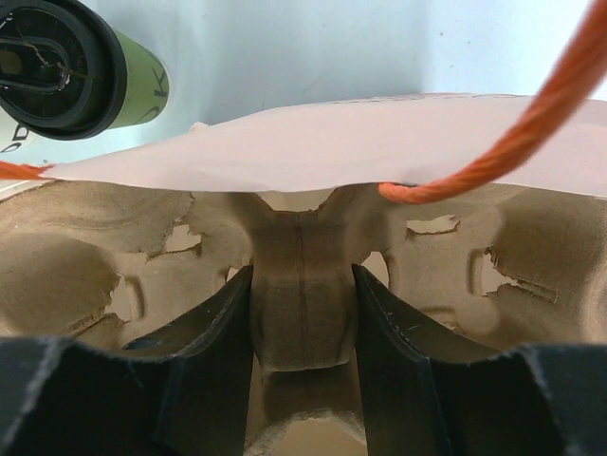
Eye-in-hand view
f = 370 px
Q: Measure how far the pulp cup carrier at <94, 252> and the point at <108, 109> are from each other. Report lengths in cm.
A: It comes to 14.4 cm.
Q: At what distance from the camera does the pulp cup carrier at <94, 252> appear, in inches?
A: Close to 5.3 in.
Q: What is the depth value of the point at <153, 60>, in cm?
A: 30.7 cm from the camera.
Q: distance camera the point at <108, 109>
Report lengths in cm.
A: The depth is 23.9 cm.
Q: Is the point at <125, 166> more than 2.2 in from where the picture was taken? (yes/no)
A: Yes.
